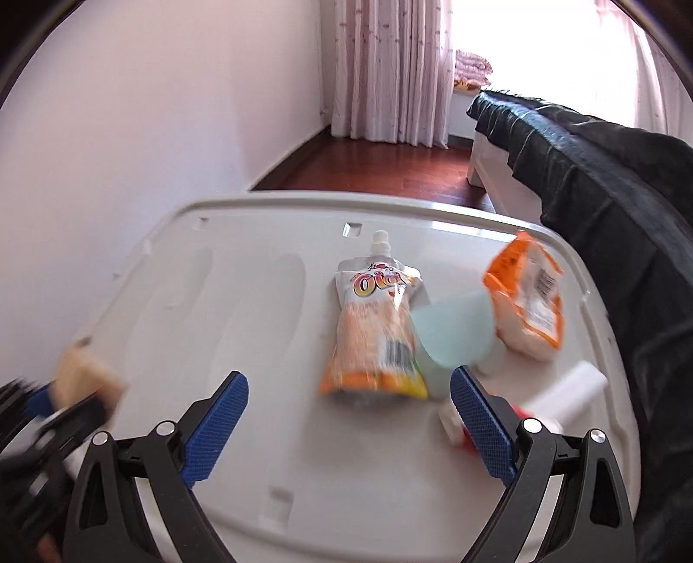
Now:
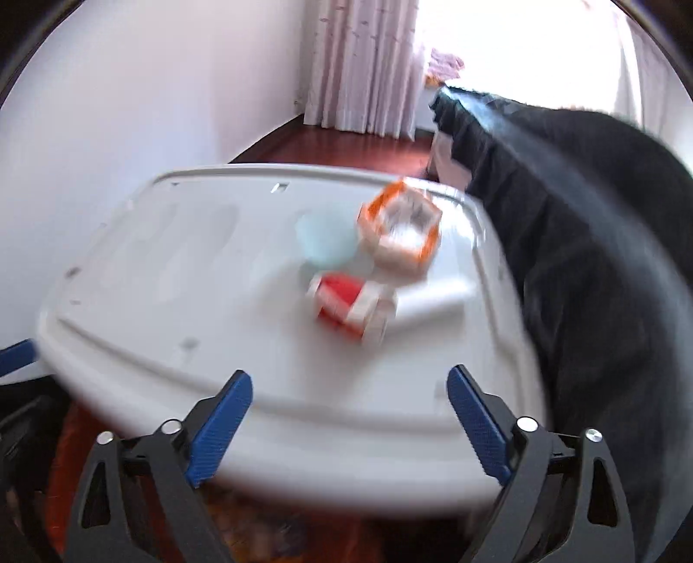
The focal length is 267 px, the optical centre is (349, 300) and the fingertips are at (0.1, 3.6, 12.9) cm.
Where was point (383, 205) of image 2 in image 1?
[515, 273]
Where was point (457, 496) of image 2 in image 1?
out of view
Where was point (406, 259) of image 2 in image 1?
[544, 347]
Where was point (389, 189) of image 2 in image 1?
[513, 248]
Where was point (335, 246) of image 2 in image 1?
[469, 338]
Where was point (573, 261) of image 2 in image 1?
[685, 336]
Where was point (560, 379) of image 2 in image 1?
[652, 448]
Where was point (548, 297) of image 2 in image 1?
[655, 368]
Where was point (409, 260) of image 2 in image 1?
[546, 346]
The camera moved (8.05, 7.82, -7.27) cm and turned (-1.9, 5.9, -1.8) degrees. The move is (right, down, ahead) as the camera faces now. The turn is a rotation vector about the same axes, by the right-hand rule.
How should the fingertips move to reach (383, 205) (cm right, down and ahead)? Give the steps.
In image 1: (515, 273)
Lens distortion: too large to triangulate
Depth: about 26.9 cm
Right of the camera: about 3.7 cm
Down from the camera: about -10.2 cm
From the fingertips = (right, down, depth) - fingertips = (3.7, -10.2, 26.9) - (0.1, 3.6, 12.9) = (3.6, -13.8, 14.0) cm
Is that point where the fingertips would close? no
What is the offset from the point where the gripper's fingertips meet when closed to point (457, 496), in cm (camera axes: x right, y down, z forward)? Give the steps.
In image 1: out of view, so can't triangulate
Depth: about 13.8 cm
Right of the camera: about 7.6 cm
Down from the camera: about 13.8 cm
From the fingertips = (right, down, depth) - fingertips = (7.6, 13.8, 13.8) - (0.1, 3.6, 12.9) = (7.5, 10.2, 0.9) cm
Is that point where the fingertips would close? no
